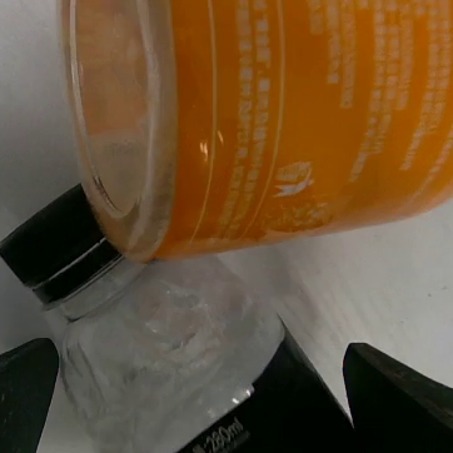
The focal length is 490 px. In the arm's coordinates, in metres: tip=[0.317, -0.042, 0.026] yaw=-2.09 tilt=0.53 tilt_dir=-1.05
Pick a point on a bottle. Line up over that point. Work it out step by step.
Bottle: at (204, 407)
Spot straight below the gripper: (199, 351)
Error right in the image ≈ -0.008 m
Error up in the image ≈ 0.007 m (as if seen from straight overhead; perspective puts the point's pixel below the landing spot)
Image right, in the arm's axes = (cos(yaw), sin(yaw)) = (cos(-2.09), sin(-2.09)) = (-0.496, -0.868)
Image up, in the arm's axes = (-sin(yaw), cos(yaw)) = (0.868, -0.496)
Move = error right × image right + error up × image up = -0.008 × (-0.496, -0.868) + 0.007 × (0.868, -0.496) = (0.010, 0.003) m
Goal = tip + move = (0.317, -0.042) + (0.010, 0.003) = (0.327, -0.039) m
Distance to move = √(0.010² + 0.003²) = 0.010 m
Lined up before the move (within 0.02 m)? 0.010 < 0.02, so yes
